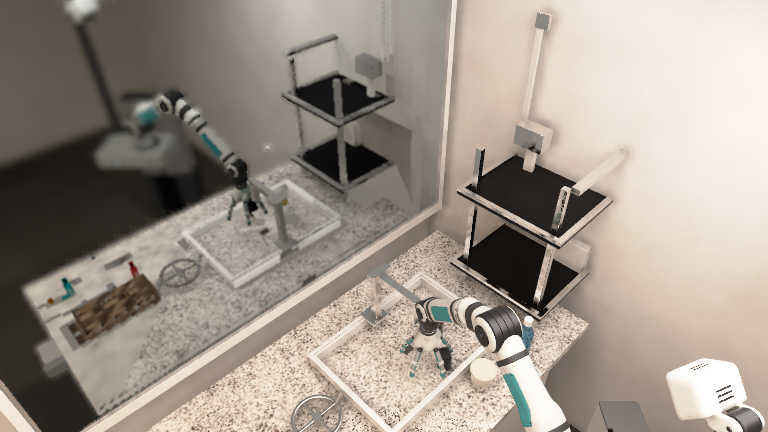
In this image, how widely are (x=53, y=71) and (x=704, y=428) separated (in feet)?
8.192

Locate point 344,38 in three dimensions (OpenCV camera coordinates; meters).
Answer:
(-0.128, -0.577, 1.728)

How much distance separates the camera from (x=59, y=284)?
1.422 m

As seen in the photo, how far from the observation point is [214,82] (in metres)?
1.473

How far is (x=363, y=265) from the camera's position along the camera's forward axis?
2.568 metres

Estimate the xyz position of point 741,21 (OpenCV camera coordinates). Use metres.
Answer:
(0.948, -0.516, 1.409)

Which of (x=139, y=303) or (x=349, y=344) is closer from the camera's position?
(x=139, y=303)

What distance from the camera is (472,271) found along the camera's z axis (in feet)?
7.097

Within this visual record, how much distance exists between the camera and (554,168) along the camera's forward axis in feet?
6.787

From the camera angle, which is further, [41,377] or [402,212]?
[402,212]

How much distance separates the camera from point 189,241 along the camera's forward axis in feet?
5.449

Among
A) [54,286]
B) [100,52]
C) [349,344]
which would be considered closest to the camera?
[100,52]

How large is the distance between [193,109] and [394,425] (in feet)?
3.876

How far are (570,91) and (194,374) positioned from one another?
1.765 m

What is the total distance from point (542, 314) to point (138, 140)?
148.2 cm

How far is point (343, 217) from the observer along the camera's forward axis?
2.151m

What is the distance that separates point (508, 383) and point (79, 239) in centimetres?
117.2

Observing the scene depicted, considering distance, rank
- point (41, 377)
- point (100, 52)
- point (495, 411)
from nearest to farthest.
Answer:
point (100, 52)
point (41, 377)
point (495, 411)

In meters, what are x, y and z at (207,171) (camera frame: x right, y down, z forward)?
(-0.528, -0.133, 1.590)

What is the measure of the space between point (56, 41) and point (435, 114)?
1.455 metres

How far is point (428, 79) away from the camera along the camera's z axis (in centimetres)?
213.2

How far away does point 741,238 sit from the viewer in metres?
1.666

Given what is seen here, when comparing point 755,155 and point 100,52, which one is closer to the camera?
point 100,52
